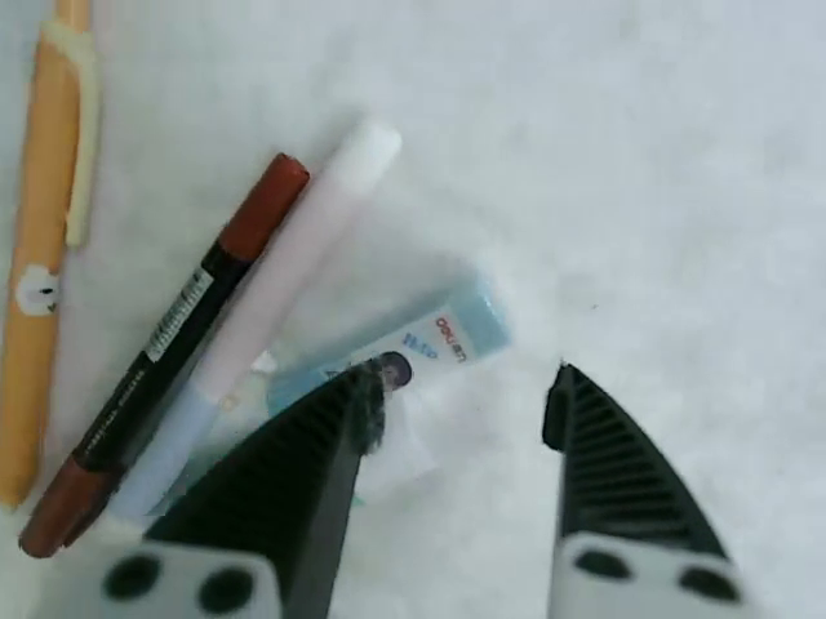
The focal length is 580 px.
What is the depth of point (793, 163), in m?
0.142
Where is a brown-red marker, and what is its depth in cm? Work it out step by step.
Pixel: (182, 348)
Opposite edges: (145, 346), (189, 375)
Span in pixels = sqrt((189 - 145)**2 + (375 - 346)**2) = 53 px
True span ~ 1.6 cm
Depth = focal length * true span / span in pixels = 580 * 1.6 / 53 = 17.5 cm
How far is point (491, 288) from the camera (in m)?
0.156
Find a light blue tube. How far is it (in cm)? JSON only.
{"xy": [414, 348], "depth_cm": 15.9}
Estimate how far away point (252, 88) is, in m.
0.148
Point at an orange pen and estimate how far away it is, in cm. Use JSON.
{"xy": [45, 245], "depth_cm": 15.8}
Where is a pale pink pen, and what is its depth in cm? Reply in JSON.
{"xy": [284, 272], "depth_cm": 15.6}
